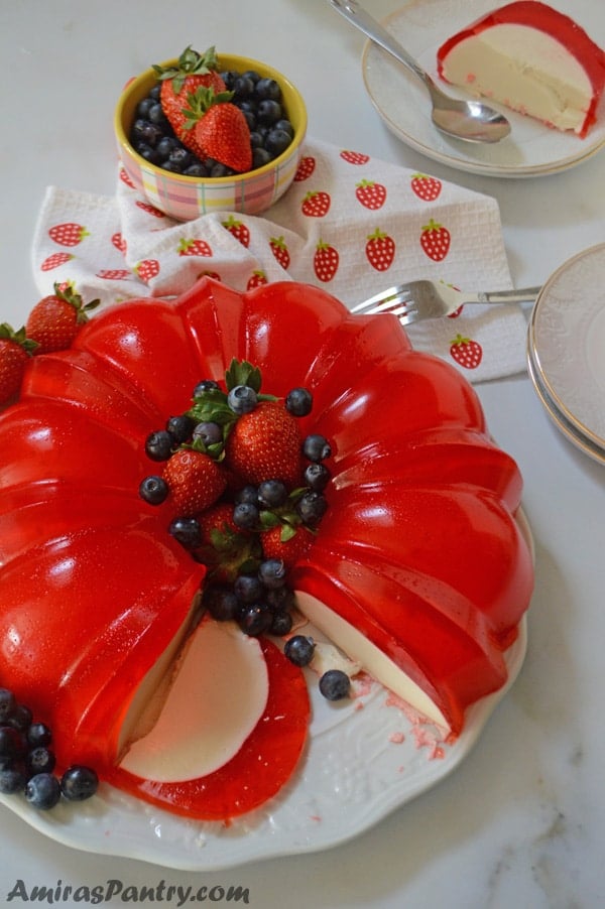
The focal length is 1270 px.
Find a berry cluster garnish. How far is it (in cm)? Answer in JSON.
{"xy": [242, 493], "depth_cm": 73.4}
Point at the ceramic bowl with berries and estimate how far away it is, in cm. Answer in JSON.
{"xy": [211, 133], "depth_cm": 85.4}
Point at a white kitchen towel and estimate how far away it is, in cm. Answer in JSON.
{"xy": [303, 244], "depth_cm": 90.8}
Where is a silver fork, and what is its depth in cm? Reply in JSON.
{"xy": [434, 299], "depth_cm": 88.1}
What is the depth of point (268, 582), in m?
0.729
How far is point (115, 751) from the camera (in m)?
0.692
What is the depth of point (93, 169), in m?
0.970
